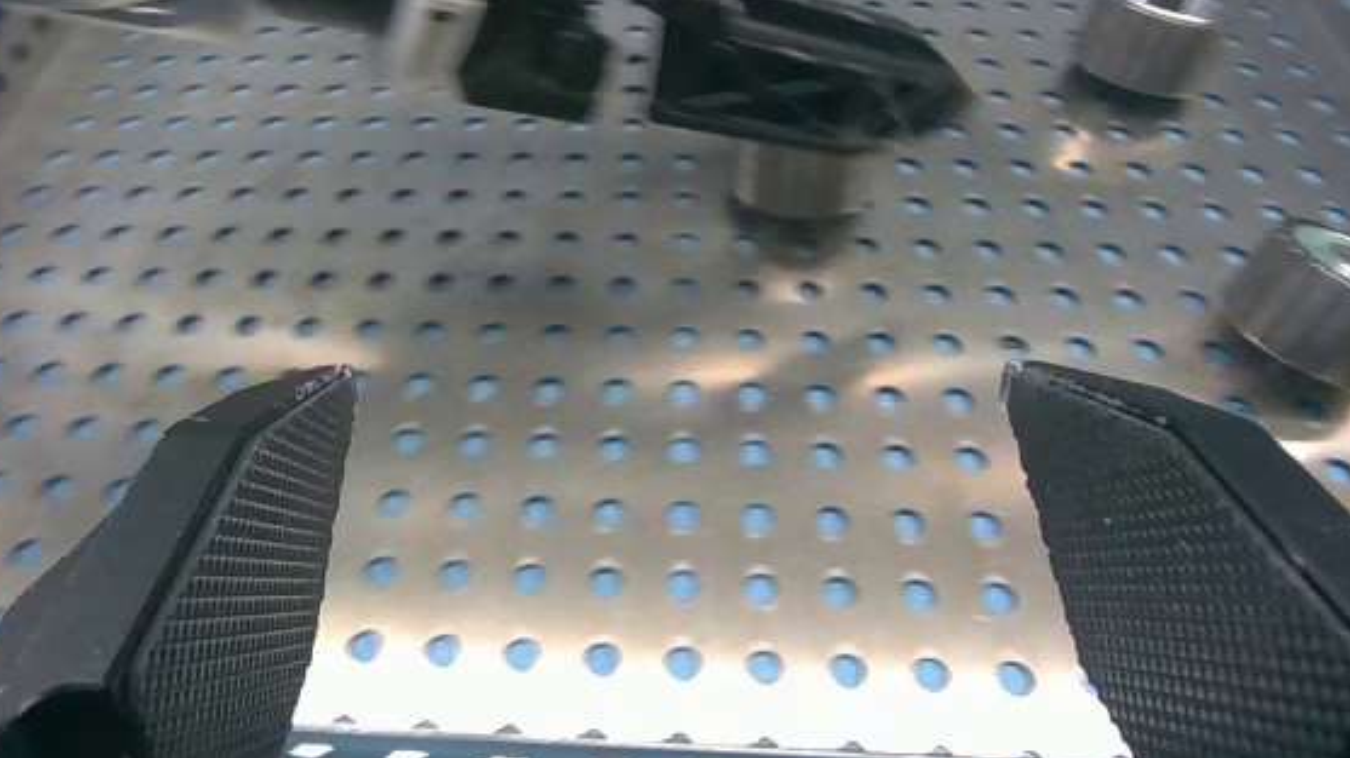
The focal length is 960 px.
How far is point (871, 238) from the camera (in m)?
0.254
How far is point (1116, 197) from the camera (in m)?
0.262
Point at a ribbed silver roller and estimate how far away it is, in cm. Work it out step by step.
Location: (1293, 303)
Opposite edges: (1291, 221), (1291, 366)
Span in the image = 366 − 221 = 145 px
Real span ≈ 3.3 cm
Depth = focal length × real span ÷ span in the image = 960 × 3.3 ÷ 145 = 21.8 cm
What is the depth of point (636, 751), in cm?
16.1
